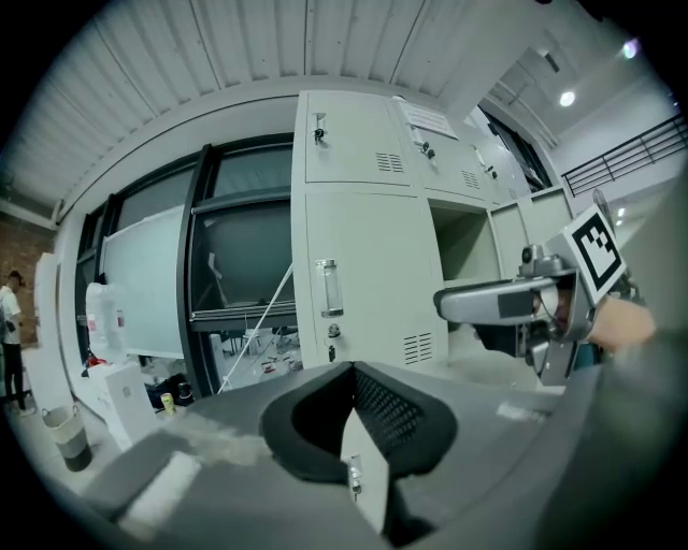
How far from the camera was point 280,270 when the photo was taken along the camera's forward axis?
1.103 meters

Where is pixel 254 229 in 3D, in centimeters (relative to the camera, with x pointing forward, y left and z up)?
(106.1, 68.0, 35.9)

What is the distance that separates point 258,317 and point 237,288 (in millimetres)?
381

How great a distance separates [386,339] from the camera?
29.9cm

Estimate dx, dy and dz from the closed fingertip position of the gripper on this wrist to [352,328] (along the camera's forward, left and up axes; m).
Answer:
(0.182, 0.000, -0.039)

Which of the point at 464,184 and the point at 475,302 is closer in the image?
the point at 475,302

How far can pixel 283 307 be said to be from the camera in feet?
3.150

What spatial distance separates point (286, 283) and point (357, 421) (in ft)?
3.209

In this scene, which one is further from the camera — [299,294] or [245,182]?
[245,182]

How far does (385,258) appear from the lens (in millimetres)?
317

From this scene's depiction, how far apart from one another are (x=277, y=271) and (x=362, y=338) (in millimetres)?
979

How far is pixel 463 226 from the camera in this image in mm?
517

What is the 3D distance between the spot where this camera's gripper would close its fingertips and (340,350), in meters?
0.192

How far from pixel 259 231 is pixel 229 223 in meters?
0.262

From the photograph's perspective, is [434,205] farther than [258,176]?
No

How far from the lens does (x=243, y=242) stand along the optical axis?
41.61 inches

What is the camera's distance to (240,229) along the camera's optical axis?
1.045m

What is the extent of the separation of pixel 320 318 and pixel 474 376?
426 millimetres

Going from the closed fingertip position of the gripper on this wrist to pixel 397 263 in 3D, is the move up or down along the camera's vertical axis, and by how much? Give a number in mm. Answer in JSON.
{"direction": "up", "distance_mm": 83}

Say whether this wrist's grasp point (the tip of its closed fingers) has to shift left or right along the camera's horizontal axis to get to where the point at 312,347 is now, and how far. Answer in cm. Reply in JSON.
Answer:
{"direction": "left", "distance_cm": 7.2}

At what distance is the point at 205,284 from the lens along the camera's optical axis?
1.014m

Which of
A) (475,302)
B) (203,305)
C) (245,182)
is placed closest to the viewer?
(475,302)

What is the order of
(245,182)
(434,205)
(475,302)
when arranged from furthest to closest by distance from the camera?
(245,182)
(434,205)
(475,302)

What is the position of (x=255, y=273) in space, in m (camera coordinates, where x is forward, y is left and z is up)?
(1.084, 0.669, 0.037)

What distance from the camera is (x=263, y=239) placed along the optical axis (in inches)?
42.34

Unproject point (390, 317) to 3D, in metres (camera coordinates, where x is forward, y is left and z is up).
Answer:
(0.306, -0.084, -0.076)

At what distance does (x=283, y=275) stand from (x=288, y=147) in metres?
1.174
